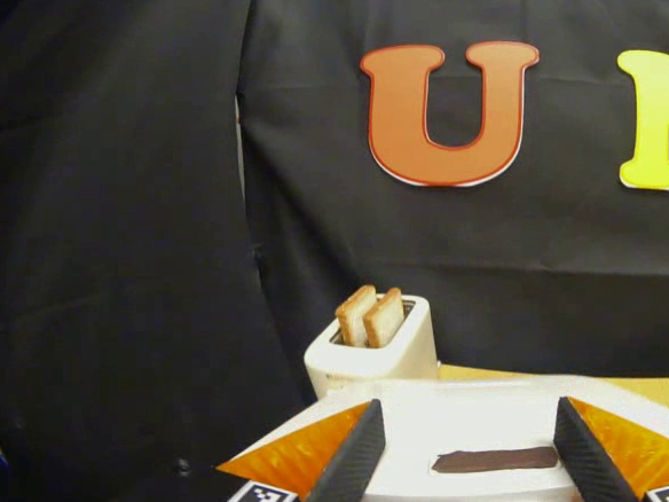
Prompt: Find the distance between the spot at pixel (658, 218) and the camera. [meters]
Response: 0.410 meters

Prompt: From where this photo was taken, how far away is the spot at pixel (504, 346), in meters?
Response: 0.578 meters

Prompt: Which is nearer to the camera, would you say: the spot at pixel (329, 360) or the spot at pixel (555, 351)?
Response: the spot at pixel (329, 360)

